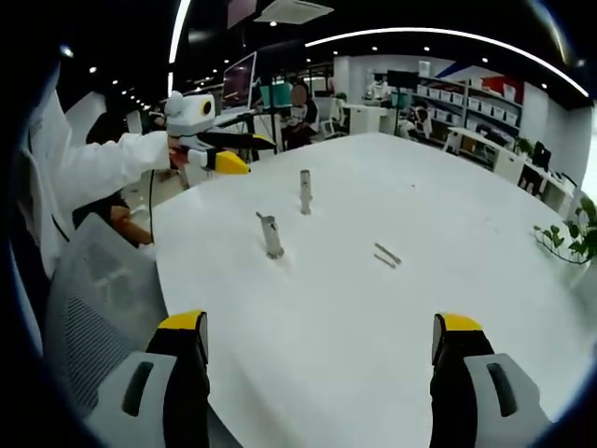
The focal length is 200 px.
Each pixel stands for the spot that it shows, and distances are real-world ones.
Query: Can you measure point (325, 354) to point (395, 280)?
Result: Point (325, 354) and point (395, 280) sit about 136 millimeters from each other.
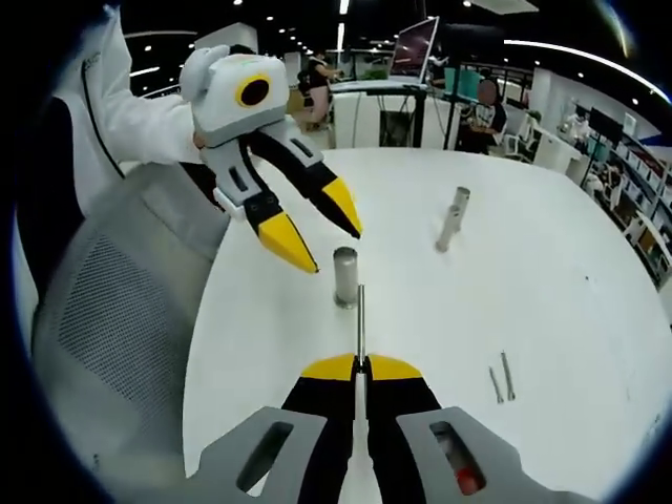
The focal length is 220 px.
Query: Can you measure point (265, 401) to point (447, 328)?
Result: Point (265, 401) and point (447, 328) sit about 181 millimeters from each other.
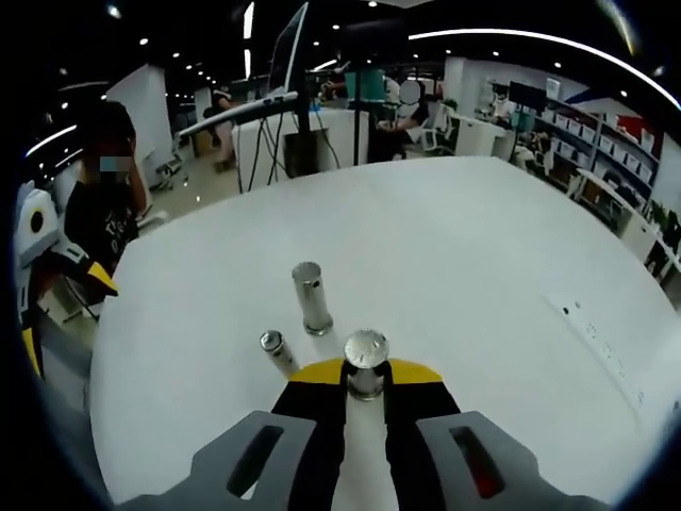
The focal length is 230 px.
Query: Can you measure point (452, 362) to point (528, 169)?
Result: Point (452, 362) and point (528, 169) sit about 4122 millimeters from each other.
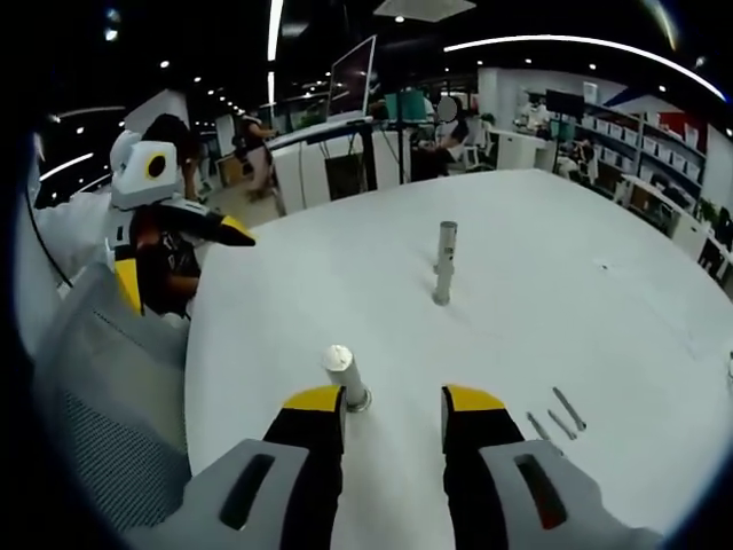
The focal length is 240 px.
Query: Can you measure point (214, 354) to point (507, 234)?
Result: Point (214, 354) and point (507, 234) sit about 448 millimeters from each other.
